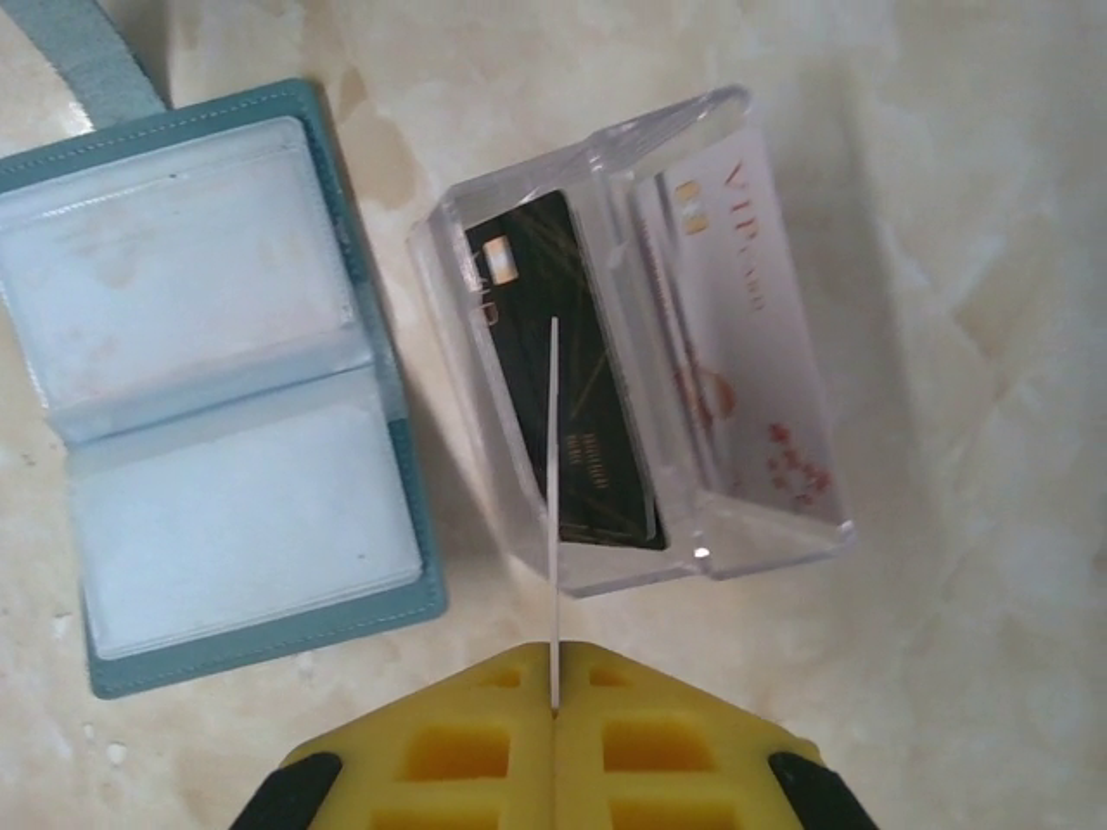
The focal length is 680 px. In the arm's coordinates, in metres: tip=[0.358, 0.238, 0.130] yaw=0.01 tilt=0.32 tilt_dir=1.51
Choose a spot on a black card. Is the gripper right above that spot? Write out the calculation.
Black card: pixel (580, 415)
Where the gripper would land: (546, 509)
Error right in the picture ≈ 0.008 m
Error up in the picture ≈ 0.027 m
Picture right, in the arm's axes = (cos(yaw), sin(yaw)) = (cos(0.01), sin(0.01)) = (1.000, 0.010)
Picture up, in the arm's axes = (-sin(yaw), cos(yaw)) = (-0.010, 1.000)
Move = error right · picture right + error up · picture up = 0.008 · (1.000, 0.010) + 0.027 · (-0.010, 1.000) = (0.008, 0.027) m
Target = tip + move = (0.358, 0.238) + (0.008, 0.027) = (0.366, 0.265) m
Distance to move = √(0.008² + 0.027²) = 0.028 m
Lined up (within 0.02 m)? 0.028 ≥ 0.02, so no
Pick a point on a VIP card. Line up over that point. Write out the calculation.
VIP card: pixel (748, 355)
Where the gripper would land: (546, 509)
Error right in the picture ≈ 0.044 m
Error up in the picture ≈ 0.042 m
Picture right, in the arm's axes = (cos(yaw), sin(yaw)) = (cos(0.01), sin(0.01)) = (1.000, 0.010)
Picture up, in the arm's axes = (-sin(yaw), cos(yaw)) = (-0.010, 1.000)
Move = error right · picture right + error up · picture up = 0.044 · (1.000, 0.010) + 0.042 · (-0.010, 1.000) = (0.044, 0.042) m
Target = tip + move = (0.358, 0.238) + (0.044, 0.042) = (0.402, 0.280) m
Distance to move = √(0.044² + 0.042²) = 0.061 m
Lined up to begin with (within 0.02 m)? 0.061 ≥ 0.02, so no
